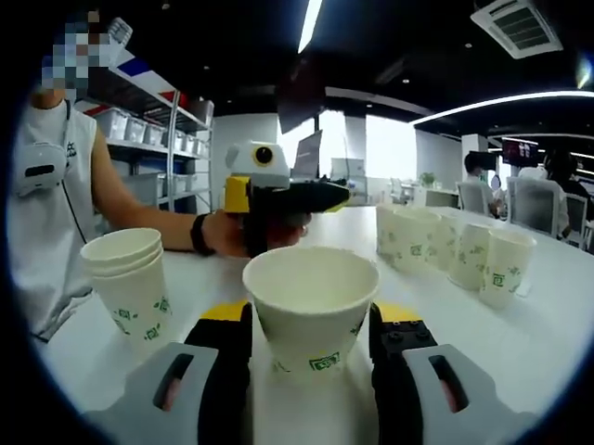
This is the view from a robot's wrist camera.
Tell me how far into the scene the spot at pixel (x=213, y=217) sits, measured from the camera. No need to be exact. ~28cm
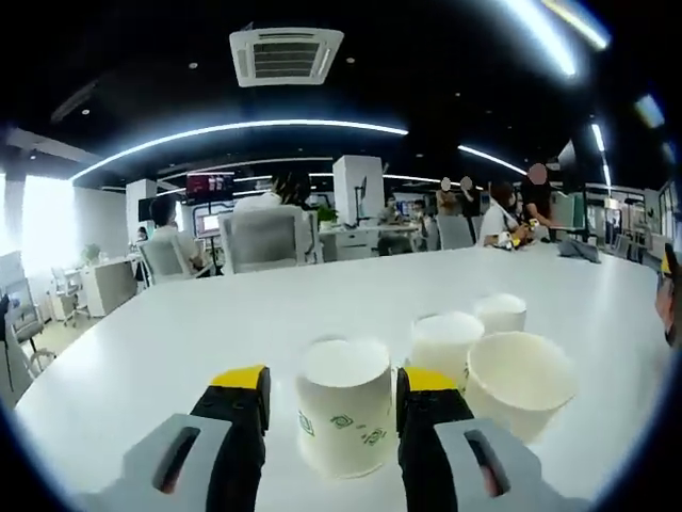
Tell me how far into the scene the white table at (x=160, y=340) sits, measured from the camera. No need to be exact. ~27cm
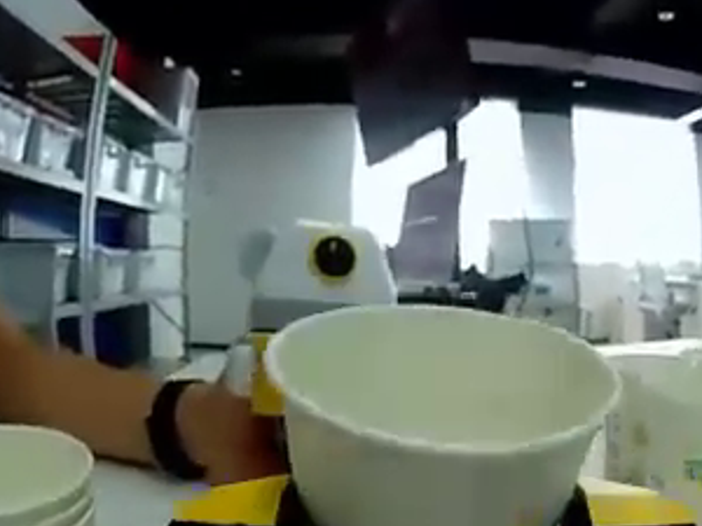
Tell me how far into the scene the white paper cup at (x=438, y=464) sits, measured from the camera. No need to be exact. ~7cm
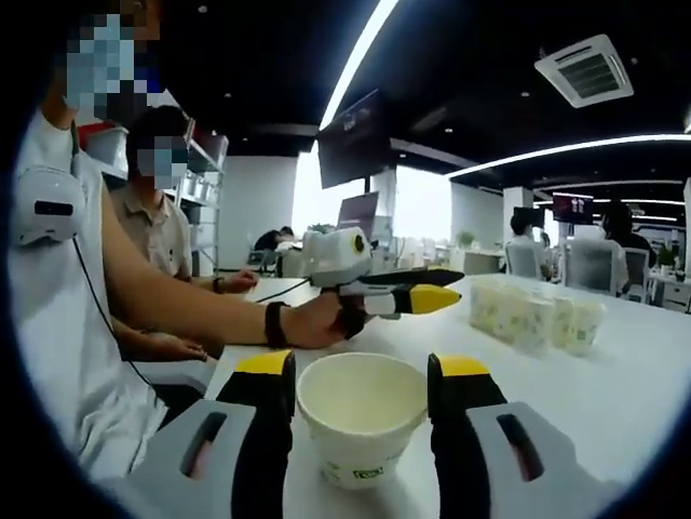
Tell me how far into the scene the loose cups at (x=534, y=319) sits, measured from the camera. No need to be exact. ~26cm
